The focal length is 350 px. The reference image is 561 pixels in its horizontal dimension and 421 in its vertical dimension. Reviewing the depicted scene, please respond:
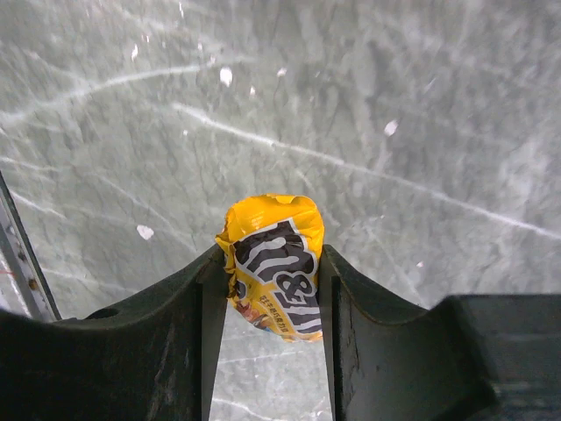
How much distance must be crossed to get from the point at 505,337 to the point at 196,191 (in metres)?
0.189

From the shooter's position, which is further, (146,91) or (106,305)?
(106,305)

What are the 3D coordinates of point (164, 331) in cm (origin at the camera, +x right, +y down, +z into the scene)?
(-2.5, 2.5, 6.9)

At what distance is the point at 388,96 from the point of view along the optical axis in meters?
0.187

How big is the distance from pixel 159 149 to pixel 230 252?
3.85 inches

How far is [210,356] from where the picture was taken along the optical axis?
0.109 meters

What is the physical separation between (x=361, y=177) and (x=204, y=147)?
0.093m

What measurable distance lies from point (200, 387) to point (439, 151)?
0.578 ft

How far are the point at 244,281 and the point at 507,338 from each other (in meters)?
0.107

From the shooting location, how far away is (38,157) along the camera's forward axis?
0.192 meters

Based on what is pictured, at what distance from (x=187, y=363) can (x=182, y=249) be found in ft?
0.469

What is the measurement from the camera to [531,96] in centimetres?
19.1

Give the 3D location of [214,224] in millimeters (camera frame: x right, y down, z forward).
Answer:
(-45, 10, 214)

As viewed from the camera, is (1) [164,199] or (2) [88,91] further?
(1) [164,199]

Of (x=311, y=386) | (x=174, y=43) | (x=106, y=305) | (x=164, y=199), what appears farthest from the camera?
(x=311, y=386)

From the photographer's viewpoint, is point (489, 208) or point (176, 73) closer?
point (176, 73)

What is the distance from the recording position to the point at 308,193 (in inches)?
8.20

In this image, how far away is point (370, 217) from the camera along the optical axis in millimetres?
217

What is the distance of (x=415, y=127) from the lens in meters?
0.195

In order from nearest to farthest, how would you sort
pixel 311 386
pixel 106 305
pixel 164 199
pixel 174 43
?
pixel 174 43
pixel 164 199
pixel 106 305
pixel 311 386

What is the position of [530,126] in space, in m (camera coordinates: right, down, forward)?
(0.141, -0.047, 0.198)

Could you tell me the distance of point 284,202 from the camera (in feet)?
0.391

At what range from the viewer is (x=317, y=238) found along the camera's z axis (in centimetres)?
12.3
